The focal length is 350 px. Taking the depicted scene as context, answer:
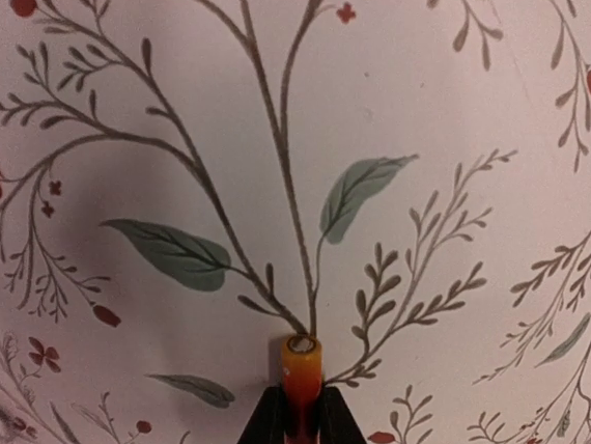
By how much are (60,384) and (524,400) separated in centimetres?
17.5

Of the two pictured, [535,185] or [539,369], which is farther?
[539,369]

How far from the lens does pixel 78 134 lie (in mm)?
68

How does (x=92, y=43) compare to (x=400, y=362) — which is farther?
(x=400, y=362)

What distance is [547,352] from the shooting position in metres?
0.10

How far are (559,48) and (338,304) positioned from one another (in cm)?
8.7

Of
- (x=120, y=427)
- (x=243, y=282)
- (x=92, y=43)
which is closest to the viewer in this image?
(x=92, y=43)

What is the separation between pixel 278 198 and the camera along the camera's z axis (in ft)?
0.25

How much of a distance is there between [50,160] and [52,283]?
35 millimetres

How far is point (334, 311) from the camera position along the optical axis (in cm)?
8.7

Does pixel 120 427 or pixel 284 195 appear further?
pixel 120 427

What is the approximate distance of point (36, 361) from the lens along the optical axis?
0.09 m

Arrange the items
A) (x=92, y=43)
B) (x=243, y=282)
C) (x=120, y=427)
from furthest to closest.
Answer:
(x=120, y=427) > (x=243, y=282) > (x=92, y=43)

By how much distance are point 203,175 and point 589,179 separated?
0.341 ft

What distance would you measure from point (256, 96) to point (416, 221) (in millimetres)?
45

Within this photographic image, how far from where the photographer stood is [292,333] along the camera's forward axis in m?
0.09

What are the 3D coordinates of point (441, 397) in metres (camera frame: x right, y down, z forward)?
(0.049, 0.060, 0.103)

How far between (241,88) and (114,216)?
4.1 centimetres

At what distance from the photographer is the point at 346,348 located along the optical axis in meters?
0.09

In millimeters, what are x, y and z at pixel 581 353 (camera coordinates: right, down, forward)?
(115, 53, 104)

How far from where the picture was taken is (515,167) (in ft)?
0.25

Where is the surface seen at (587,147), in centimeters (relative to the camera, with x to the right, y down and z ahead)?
(8.1, -2.1, 7.4)

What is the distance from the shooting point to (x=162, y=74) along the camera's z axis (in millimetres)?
65
